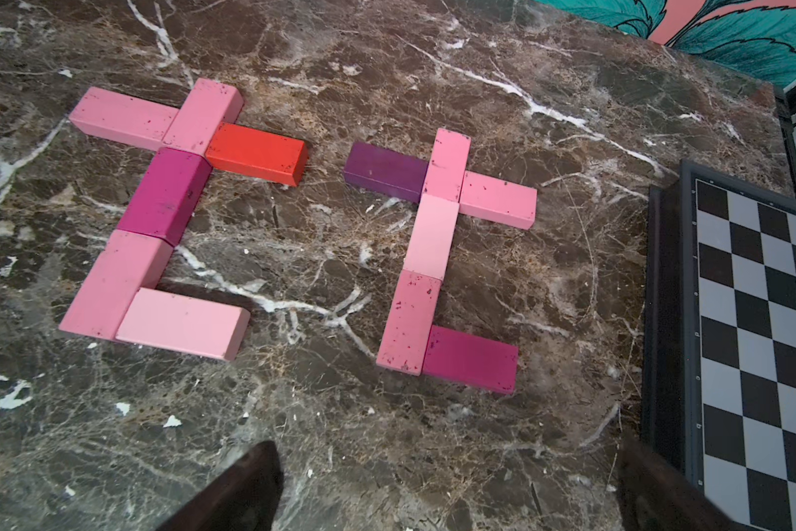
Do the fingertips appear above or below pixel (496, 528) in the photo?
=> In the photo, the fingertips are above pixel (496, 528).
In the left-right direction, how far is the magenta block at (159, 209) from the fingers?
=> About 187 millimetres left.
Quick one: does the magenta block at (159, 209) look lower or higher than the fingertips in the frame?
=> In the frame, the magenta block at (159, 209) appears higher than the fingertips.
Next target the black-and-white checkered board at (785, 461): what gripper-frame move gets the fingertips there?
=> About 209 millimetres right, 106 millimetres down and 74 millimetres forward.
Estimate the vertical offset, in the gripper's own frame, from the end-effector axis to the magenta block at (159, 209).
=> Offset is 21 millimetres up.
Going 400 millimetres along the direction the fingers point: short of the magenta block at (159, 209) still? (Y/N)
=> N
